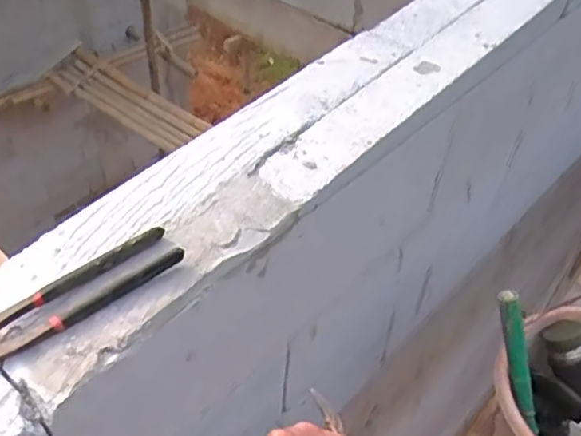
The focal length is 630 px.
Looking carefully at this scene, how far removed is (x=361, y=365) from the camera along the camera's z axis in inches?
37.70

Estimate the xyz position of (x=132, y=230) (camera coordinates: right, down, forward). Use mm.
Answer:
(-149, 12, 584)

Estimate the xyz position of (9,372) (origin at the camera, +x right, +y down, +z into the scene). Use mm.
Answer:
(-222, 122, 484)

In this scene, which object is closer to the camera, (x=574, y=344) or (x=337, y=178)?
(x=337, y=178)

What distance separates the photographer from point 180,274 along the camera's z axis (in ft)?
1.789

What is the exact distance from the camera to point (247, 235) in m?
0.586

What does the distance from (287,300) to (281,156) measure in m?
0.177

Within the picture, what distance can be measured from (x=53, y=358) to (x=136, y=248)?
0.118 m

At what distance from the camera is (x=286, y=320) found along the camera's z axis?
0.764m

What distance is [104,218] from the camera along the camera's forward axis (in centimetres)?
59.2

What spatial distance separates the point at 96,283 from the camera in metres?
0.524

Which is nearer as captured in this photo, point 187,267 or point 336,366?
point 187,267

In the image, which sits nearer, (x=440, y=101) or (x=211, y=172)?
(x=211, y=172)

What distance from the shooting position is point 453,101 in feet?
2.567

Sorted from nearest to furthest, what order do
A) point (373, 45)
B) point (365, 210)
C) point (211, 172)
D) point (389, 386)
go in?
point (211, 172), point (365, 210), point (373, 45), point (389, 386)

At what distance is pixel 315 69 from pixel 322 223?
0.662 ft

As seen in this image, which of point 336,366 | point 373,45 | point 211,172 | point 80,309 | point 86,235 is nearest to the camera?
point 80,309

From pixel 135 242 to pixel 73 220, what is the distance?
79 millimetres

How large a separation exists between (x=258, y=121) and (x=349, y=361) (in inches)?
15.86

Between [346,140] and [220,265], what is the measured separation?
20.7 centimetres

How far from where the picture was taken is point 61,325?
1.635 ft

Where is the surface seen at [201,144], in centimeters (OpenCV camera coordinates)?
(-9.5, -7.9, 66.6)

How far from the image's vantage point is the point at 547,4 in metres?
0.905
